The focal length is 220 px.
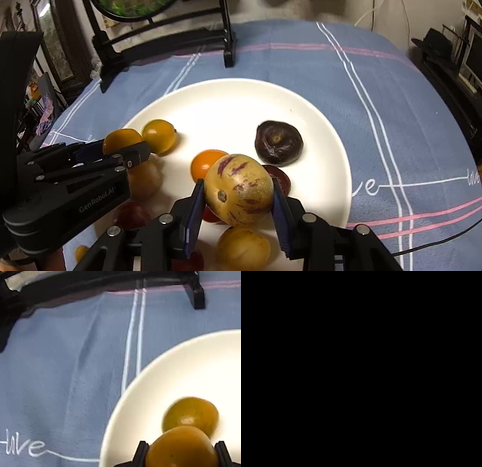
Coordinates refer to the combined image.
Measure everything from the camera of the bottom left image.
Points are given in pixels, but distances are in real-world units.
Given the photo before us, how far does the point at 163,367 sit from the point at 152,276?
21.0 centimetres

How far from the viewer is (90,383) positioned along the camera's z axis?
22.7cm

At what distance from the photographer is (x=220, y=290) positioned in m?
0.301

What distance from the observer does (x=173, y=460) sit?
0.291ft

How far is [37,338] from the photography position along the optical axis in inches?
12.30

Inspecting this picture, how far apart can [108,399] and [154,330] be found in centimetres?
11.3

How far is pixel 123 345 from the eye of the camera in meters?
0.260

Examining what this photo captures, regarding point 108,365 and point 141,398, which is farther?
point 108,365

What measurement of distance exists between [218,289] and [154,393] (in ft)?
0.770

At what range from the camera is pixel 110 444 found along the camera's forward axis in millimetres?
142

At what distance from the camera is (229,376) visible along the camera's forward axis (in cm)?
17.9

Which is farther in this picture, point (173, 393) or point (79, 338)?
point (79, 338)

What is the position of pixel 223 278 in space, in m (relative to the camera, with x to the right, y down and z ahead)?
(0.167, -0.162, 0.324)

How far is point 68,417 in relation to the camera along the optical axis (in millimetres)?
205

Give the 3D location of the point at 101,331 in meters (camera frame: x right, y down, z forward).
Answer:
(-0.026, -0.049, 0.286)

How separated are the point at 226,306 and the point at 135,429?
22.3 centimetres

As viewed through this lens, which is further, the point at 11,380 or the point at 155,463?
the point at 11,380
